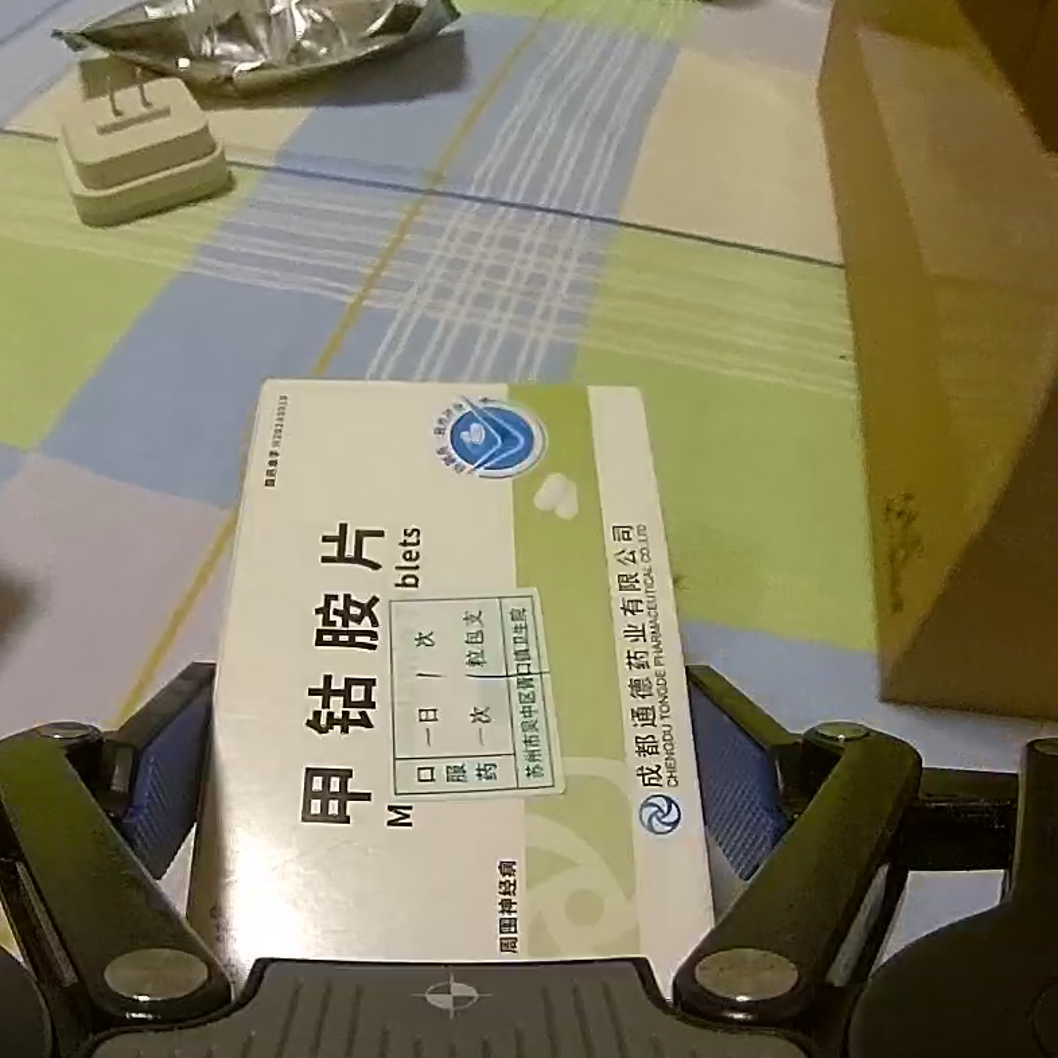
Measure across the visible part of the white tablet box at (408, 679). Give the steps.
Actual span ≈ 5.5 cm
Edge pixels: (218, 675), (684, 687)
Span in pixels = √((684 − 218)² + (687 − 675)²) = 466 px
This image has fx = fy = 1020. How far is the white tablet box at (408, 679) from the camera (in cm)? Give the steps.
Depth = focal length × actual span ÷ span in pixels = 1020 × 5.5 ÷ 466 = 12.0 cm
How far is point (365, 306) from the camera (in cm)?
33.7
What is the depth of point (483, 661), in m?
0.118
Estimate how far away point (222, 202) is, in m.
0.379
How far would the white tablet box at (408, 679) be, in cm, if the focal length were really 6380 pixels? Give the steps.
Depth = focal length × actual span ÷ span in pixels = 6380 × 5.5 ÷ 466 = 75.3 cm
